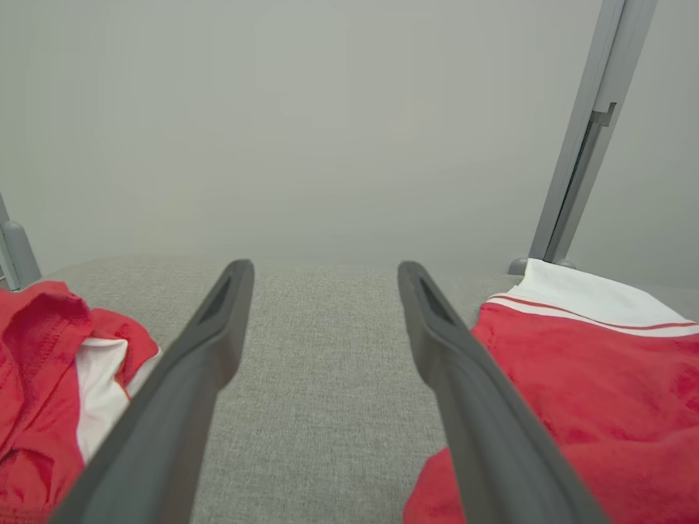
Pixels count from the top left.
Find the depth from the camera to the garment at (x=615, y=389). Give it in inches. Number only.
9.1
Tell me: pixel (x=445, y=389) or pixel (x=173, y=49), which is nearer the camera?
pixel (x=445, y=389)
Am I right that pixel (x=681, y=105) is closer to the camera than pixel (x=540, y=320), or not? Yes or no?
No
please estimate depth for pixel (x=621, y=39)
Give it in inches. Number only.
19.8
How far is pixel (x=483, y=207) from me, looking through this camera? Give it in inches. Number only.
24.7
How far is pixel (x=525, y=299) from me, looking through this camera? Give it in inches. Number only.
12.2
